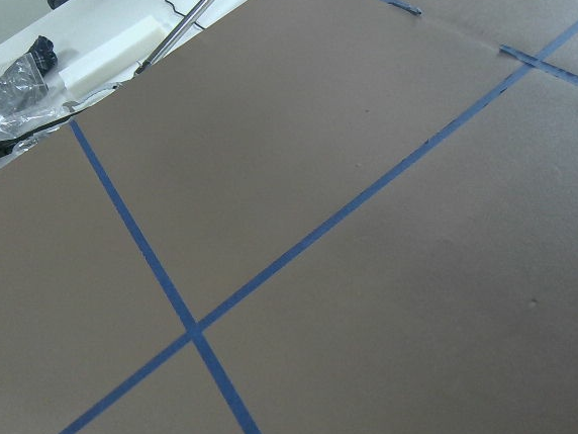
1. Work out how far the point at x=366, y=296 is from the camera's viewpoint. [inches] A rough figure will do.
The point at x=366, y=296 sits about 14 inches away.
2. Give me the depth of the point at x=522, y=215. [inches] A rough figure will do.
It's roughly 14 inches from the lens.
3. For my depth test, please say which of the point at x=269, y=245 and the point at x=191, y=180 is the farther object.
The point at x=191, y=180 is further.
4. Camera distance of the point at x=263, y=249 (inches)? A rough figure will do.
17 inches from the camera.
